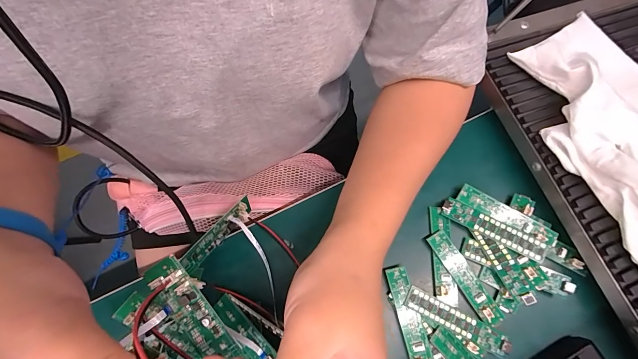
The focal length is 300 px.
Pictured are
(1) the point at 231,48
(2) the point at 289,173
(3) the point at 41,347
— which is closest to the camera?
(3) the point at 41,347

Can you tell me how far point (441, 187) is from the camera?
0.921 feet

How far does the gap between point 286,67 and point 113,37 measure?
0.105 meters

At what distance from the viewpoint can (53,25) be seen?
164mm

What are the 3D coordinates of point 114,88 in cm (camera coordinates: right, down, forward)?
(-13.5, -6.0, 19.6)

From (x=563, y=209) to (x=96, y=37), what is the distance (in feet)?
1.159

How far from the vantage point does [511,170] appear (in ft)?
0.897

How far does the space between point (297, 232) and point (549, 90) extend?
0.252m

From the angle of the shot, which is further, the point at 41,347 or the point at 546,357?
the point at 546,357

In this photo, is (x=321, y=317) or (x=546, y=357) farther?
(x=546, y=357)

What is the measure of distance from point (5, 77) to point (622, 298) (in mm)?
434

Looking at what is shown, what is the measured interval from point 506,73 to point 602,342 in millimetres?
232

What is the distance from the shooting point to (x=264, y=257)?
25.7 cm

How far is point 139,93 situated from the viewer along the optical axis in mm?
204

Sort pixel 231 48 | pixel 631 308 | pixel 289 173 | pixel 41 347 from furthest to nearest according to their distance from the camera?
pixel 289 173, pixel 631 308, pixel 231 48, pixel 41 347

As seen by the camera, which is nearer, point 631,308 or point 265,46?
point 265,46

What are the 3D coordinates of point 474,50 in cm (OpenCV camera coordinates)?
(12.4, -10.3, 23.7)

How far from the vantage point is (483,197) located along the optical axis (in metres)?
0.262

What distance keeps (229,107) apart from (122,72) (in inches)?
2.81

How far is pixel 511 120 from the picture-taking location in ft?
0.867

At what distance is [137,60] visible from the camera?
193 mm

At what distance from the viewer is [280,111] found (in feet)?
0.795

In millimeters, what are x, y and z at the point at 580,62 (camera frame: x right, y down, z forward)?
(209, -93, 238)
